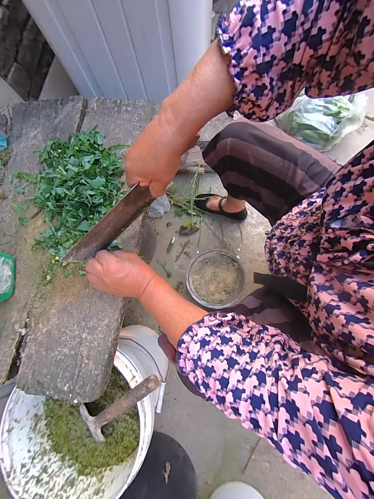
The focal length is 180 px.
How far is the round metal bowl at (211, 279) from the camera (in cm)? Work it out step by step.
Endpoints: (215, 248), (215, 310)
Real size ≈ 24.8 cm
Size in the image = 310 - 248 = 62 px
Distance from the camera = focal length × real size / size in the image = 180 × 24.8 / 62 = 72.0 cm
